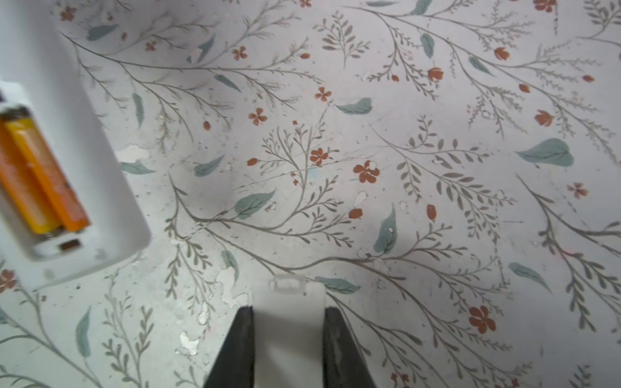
**Question:** Estimate how far from the lens the white cover @ (289, 331) is. Use centimetres. Return JSON.
**Answer:** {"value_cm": 9.4}

**Question:** Is the distance from the camera to the surface at (267, 75) greater than the distance to the surface at (58, 85)? Return JSON.
**Answer:** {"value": true}

**Question:** Estimate depth: the surface at (175, 8). Use centimetres. Return JSON.
**Answer:** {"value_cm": 23.4}

**Question:** How distant is the white cover @ (289, 331) from the surface at (415, 25) in centimetres? Return JSON.
**Answer:** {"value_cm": 23.8}

**Question:** checking depth order, the surface at (305, 33) or the surface at (60, 77) nearer the camera? Return JSON.
**Answer:** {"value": "surface at (60, 77)"}

**Question:** Depth to the surface at (58, 229), please. Use centimetres. Return JSON.
**Answer:** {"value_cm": 9.6}

**Question:** What's the distance from my viewpoint to the surface at (415, 25) in centimetres? Return JSON.
**Answer:** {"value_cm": 22.0}

